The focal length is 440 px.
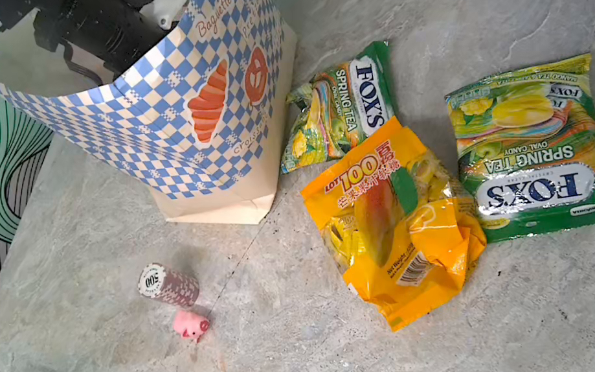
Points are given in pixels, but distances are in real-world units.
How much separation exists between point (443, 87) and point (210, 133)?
0.930 ft

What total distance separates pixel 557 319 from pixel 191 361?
387mm

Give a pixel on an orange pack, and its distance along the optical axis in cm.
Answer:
[392,214], 41.8 cm

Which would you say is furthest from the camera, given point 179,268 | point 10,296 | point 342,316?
point 10,296

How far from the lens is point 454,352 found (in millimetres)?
416

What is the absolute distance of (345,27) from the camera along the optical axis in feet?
2.031

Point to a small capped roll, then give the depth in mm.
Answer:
(167, 284), 502 mm

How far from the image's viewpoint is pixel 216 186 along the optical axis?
474mm

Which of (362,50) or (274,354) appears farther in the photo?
(362,50)

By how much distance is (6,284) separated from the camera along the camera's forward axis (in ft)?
2.293

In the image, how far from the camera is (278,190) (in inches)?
22.07

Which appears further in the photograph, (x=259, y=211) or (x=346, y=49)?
(x=346, y=49)

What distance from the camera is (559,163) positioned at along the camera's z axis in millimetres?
408

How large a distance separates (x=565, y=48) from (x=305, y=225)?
0.332 metres

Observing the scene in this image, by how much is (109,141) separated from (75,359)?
0.342 metres

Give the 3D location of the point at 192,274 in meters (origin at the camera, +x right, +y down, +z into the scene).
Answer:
(-0.138, 0.109, 0.563)

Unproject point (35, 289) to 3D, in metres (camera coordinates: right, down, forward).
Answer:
(-0.416, 0.154, 0.668)

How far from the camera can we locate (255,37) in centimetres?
44.4

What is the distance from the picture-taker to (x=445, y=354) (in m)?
0.418
